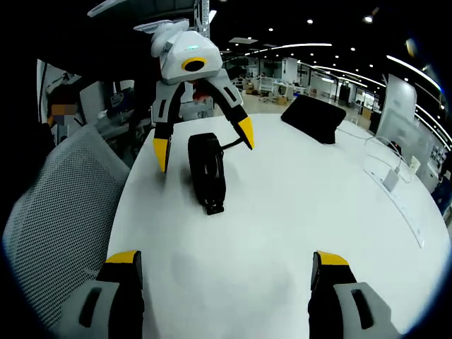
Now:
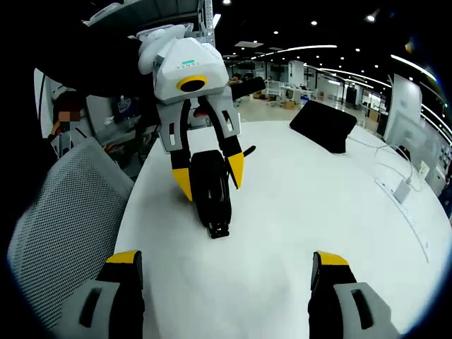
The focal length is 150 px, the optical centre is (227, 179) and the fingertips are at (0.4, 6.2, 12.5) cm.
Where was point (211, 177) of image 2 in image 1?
[208, 155]
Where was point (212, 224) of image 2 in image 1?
[208, 200]
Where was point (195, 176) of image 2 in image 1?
[193, 154]
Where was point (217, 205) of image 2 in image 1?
[213, 181]
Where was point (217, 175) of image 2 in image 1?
[212, 153]
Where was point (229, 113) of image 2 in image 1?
[230, 89]
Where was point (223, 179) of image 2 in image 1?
[218, 157]
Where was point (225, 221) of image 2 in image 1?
[220, 198]
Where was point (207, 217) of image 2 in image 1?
[203, 193]
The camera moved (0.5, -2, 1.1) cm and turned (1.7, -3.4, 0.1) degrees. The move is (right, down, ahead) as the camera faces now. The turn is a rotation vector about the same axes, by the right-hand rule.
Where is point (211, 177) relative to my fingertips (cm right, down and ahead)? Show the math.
In image 1: (208, 155)
Lens distortion: small
Corrected for the turn = (208, 155) rotated by (-1.7, 3.4, -0.1) degrees = (217, 160)
Shift in y = 160 - 177 = -17 px
Pixels from centre = 160 - 179 = -19 px
Depth = (focal length * move down - pixels from centre * move ahead) / shift = (150 * (-2) - (-19) * 1.1) / (-17) = (-300 - (-20.9)) / (-17) = -279.1 / (-17) = 16.4 cm
Right of the camera = (x - centre x) * depth / focal length = (211 - 227) * 16.4 / 150 = -1.7 cm
Down from the camera = (y - centre y) * depth / focal length = (177 - 179) * 16.4 / 150 = -0.2 cm
From the fingertips = (right, down, depth) - fingertips = (-1.7, -0.2, 16.4) - (0.4, 6.2, 12.5) = (-2.1, -6.4, 3.9) cm
Between the fingers? no
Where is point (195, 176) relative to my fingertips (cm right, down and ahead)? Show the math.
In image 1: (193, 154)
Lens distortion: small
Corrected for the turn = (193, 154) rotated by (-1.7, 3.4, -0.1) degrees = (202, 159)
Shift in y = 159 - 176 = -17 px
Pixels from centre = 159 - 179 = -20 px
Depth = (focal length * move down - pixels from centre * move ahead) / shift = (150 * (-2) - (-20) * 1.1) / (-17) = (-300 - (-22)) / (-17) = -278 / (-17) = 16.4 cm
Right of the camera = (x - centre x) * depth / focal length = (195 - 227) * 16.4 / 150 = -3.5 cm
Down from the camera = (y - centre y) * depth / focal length = (176 - 179) * 16.4 / 150 = -0.3 cm
From the fingertips = (right, down, depth) - fingertips = (-3.5, -0.3, 16.4) - (0.4, 6.2, 12.5) = (-3.9, -6.5, 3.9) cm
Between the fingers? no
